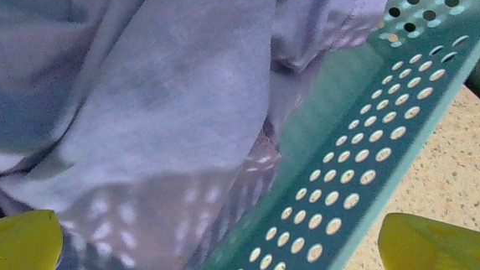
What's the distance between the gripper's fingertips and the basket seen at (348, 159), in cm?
11.8 centimeters
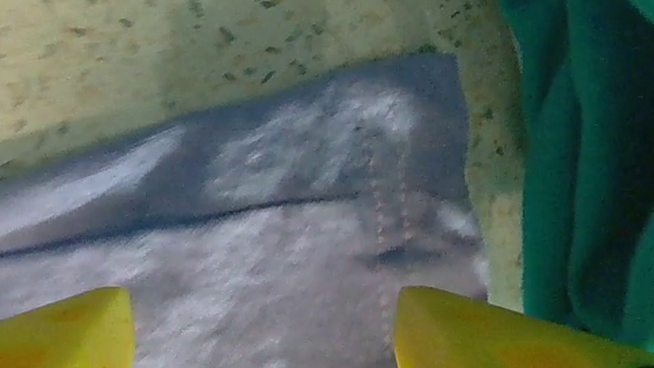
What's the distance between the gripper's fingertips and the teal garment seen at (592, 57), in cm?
6.9 centimeters
